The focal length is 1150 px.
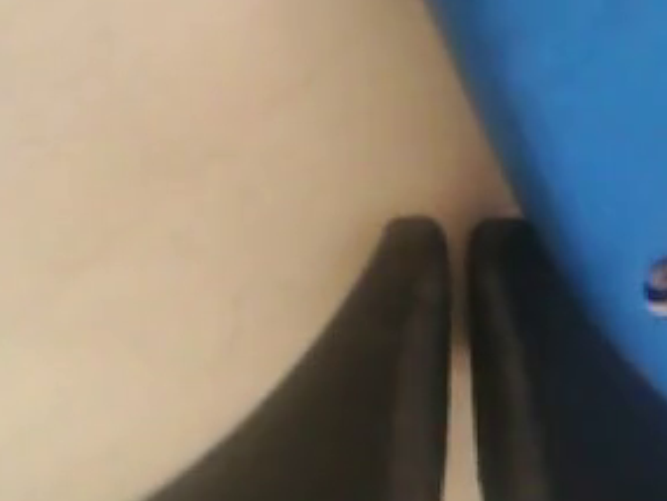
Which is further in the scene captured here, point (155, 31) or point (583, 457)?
point (155, 31)

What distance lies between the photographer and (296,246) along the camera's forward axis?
131 mm

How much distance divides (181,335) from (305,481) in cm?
5.9

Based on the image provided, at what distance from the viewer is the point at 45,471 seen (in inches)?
5.42

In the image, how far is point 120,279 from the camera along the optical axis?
0.433ft

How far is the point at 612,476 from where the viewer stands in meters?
0.08

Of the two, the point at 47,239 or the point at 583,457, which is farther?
the point at 47,239

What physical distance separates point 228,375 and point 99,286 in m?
0.02

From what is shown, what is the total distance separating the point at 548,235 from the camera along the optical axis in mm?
114

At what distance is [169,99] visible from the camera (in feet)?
0.42

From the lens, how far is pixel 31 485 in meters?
0.14

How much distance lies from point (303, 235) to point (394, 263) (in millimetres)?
16

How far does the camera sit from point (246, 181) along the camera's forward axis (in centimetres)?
12.9

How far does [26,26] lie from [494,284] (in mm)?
56

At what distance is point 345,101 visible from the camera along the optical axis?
0.13 m

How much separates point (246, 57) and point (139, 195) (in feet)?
0.06

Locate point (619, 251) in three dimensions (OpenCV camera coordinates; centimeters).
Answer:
(2.8, 0.0, 11.2)

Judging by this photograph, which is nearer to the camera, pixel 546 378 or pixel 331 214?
pixel 546 378

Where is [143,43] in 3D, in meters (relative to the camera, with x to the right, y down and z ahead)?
(-0.020, -0.022, 0.125)

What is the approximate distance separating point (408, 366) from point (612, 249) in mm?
28

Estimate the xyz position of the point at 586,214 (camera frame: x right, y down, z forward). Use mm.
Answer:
(24, -3, 110)
